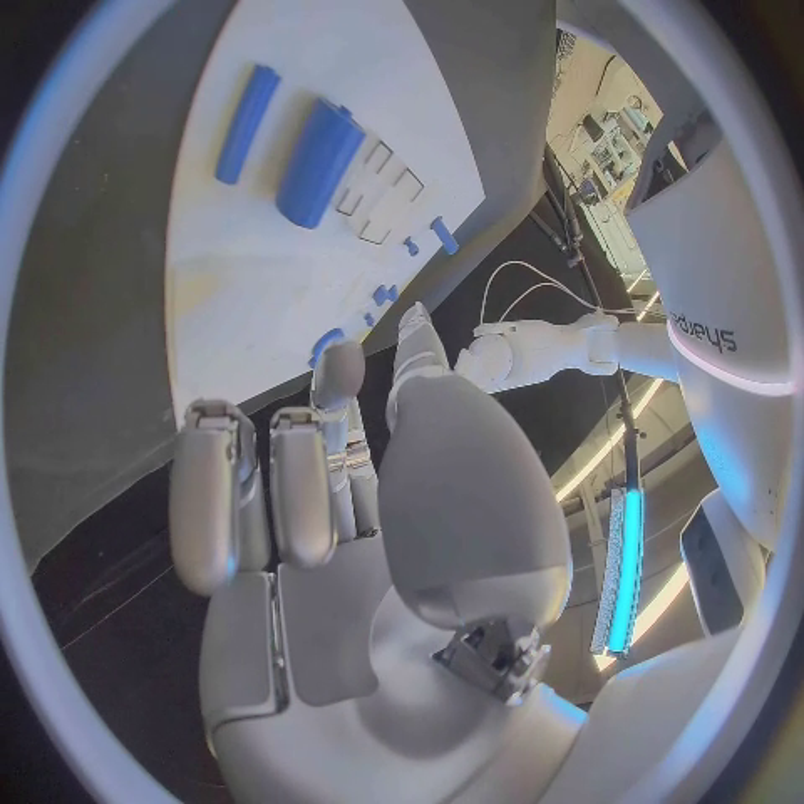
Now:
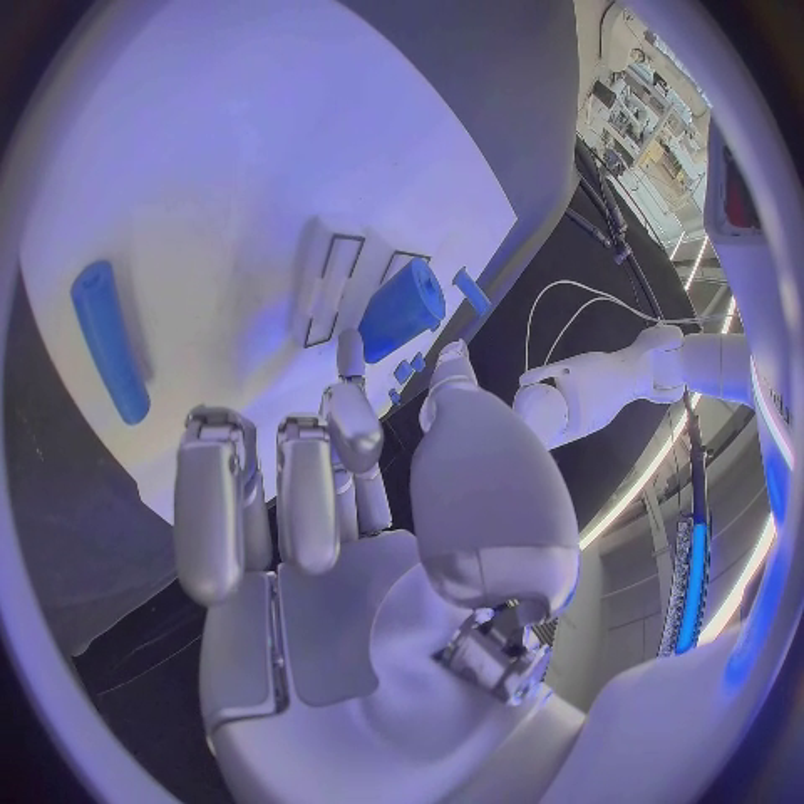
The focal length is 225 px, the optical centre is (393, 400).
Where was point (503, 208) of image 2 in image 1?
[474, 182]
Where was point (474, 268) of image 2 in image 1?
[449, 222]
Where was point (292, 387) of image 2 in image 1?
[310, 252]
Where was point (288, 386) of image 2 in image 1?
[309, 248]
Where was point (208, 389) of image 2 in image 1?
[268, 208]
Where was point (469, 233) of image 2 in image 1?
[449, 190]
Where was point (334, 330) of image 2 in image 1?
[357, 209]
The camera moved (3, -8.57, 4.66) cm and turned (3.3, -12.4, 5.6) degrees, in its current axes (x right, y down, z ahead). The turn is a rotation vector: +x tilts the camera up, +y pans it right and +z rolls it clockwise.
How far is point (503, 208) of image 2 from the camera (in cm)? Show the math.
Same point in image 1: (474, 182)
Lens distortion: too large to triangulate
Depth ~ 19.5 cm
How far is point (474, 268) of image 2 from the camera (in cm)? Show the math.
Same point in image 1: (449, 222)
Lens distortion: too large to triangulate
Depth ~ 25.9 cm
